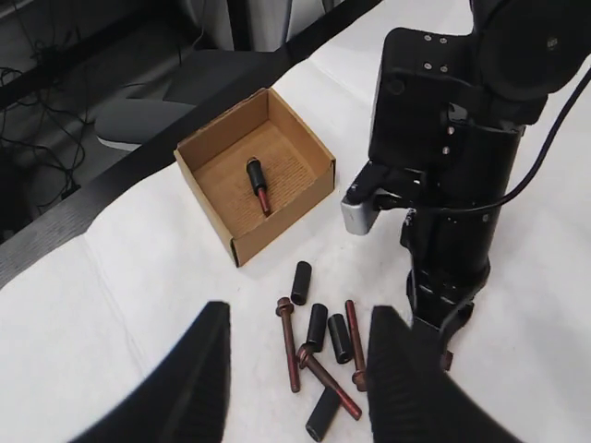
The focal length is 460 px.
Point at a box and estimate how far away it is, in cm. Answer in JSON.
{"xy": [287, 216], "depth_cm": 46.1}
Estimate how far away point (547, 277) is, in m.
0.407
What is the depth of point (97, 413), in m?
0.380
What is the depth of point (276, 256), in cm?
45.6
